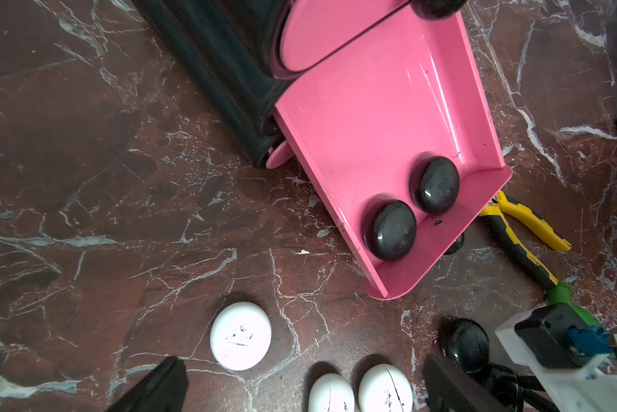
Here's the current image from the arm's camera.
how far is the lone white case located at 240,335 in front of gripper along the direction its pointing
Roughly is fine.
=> 79mm.
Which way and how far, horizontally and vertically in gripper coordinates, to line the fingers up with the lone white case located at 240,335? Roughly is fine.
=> It's 51mm to the left and 78mm down in the gripper's frame.
